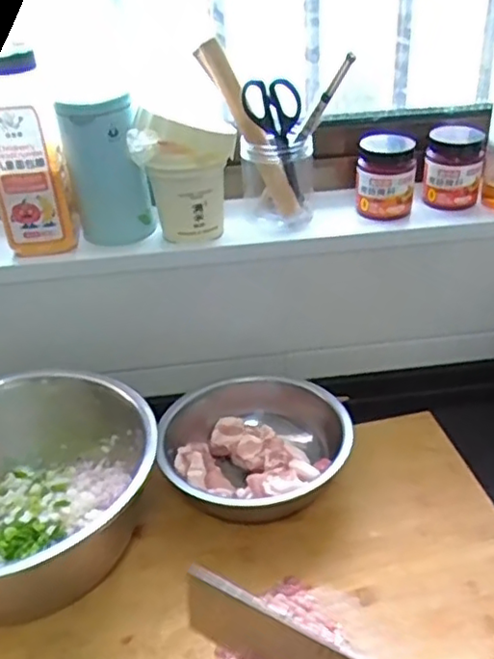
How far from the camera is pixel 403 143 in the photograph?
2.443ft

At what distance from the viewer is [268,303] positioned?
0.775 m

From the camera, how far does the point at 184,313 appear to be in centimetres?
77.8

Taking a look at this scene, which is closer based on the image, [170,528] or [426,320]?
[170,528]

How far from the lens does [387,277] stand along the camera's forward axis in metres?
0.764

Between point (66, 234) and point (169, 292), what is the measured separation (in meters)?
0.130

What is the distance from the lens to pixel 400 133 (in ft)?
2.539

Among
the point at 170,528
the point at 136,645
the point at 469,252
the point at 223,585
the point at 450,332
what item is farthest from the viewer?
the point at 450,332

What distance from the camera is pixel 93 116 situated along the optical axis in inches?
26.46

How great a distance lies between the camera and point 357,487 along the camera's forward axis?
27.23 inches

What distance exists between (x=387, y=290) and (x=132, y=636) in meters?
0.470

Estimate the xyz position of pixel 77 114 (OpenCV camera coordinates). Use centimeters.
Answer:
(-17.2, -21.9, 66.8)

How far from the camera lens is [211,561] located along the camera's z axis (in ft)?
2.014

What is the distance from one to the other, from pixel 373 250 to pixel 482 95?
0.318 meters

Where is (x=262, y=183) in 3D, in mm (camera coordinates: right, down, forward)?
(19, -173, 760)

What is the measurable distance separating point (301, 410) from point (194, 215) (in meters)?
0.252

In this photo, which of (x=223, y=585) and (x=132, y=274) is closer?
(x=223, y=585)

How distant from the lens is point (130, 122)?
2.222 ft

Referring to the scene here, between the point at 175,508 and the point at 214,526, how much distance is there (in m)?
0.050

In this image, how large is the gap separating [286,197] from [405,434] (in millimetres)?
319

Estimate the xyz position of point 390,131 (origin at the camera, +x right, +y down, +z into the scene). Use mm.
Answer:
(177, -244, 781)

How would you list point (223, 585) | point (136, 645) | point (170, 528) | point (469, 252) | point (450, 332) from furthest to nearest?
point (450, 332), point (469, 252), point (170, 528), point (136, 645), point (223, 585)

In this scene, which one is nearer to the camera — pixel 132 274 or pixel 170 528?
pixel 170 528
